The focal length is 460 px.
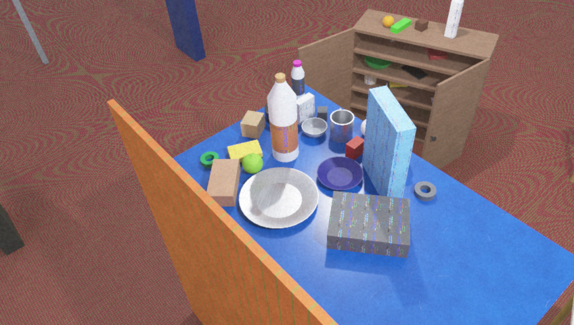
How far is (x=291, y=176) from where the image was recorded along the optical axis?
57.65 inches

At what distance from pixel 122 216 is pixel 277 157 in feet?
4.78

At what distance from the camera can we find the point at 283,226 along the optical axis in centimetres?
131.9

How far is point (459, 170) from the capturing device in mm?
2741

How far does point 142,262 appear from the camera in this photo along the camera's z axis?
2401mm

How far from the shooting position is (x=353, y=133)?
1.61 m

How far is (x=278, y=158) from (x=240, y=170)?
130 mm

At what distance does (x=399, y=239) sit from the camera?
122.0 cm

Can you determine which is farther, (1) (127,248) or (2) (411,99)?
(2) (411,99)

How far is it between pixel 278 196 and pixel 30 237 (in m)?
1.81

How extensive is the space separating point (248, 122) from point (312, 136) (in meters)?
0.23

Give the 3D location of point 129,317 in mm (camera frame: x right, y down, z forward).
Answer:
(-743, 733, 2188)

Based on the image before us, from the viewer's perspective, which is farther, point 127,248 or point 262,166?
point 127,248

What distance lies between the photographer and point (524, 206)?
8.297ft

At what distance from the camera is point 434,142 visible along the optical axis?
2.52m

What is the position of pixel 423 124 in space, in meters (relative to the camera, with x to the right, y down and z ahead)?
(0.829, -0.232, 2.816)
